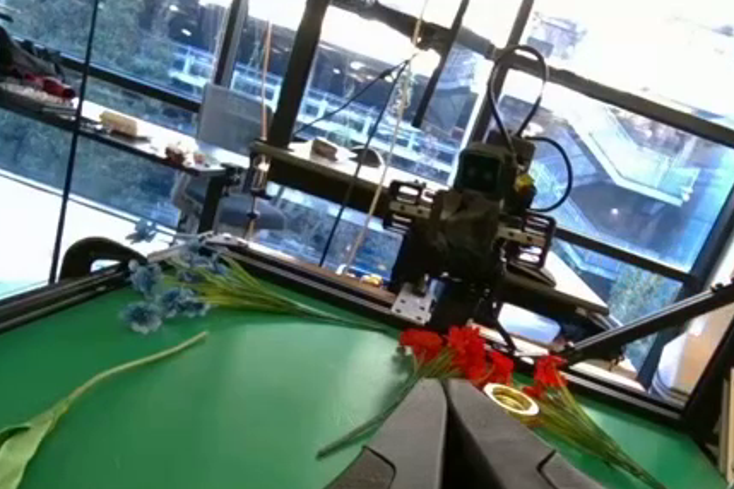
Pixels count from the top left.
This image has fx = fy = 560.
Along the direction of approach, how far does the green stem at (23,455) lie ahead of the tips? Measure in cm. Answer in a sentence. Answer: Counting only the direction the gripper points, the green stem at (23,455) is ahead of the jaw tips by 18.7cm.
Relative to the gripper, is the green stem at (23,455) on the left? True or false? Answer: True.
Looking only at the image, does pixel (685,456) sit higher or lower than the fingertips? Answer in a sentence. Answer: Pixel (685,456) is lower in the image.
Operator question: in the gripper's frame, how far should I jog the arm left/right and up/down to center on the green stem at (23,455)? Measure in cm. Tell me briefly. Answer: The gripper should go 23.5cm left and 14.7cm down.
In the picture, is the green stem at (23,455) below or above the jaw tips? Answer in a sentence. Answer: In the picture, the green stem at (23,455) is below the jaw tips.
